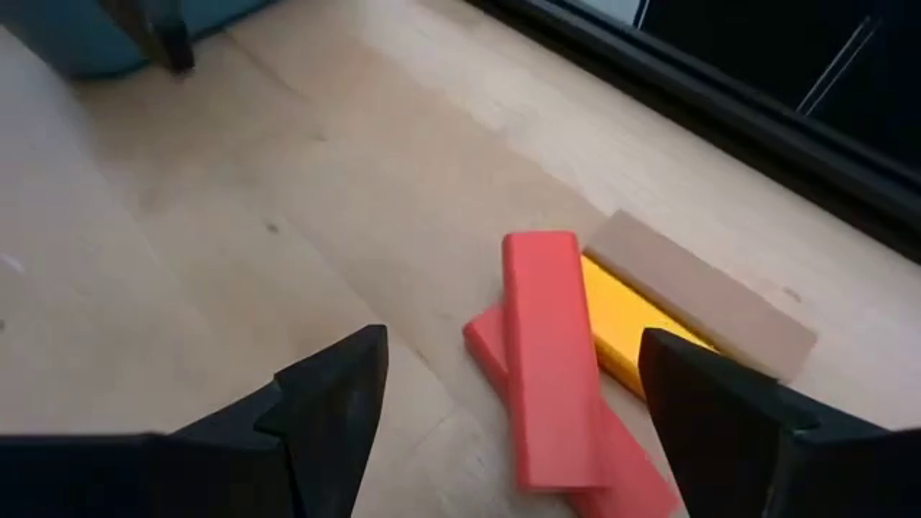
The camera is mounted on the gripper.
Relative to the camera, the red block at (554, 387) sits at a depth of 4.9 inches.
Tip to tip, the red block at (554, 387) measures about 2.9 inches.
To grasp the red block at (554, 387), the gripper must open about 1.0 inches.
The camera's distance to the yellow block at (622, 314) comes out to 5.9 inches.
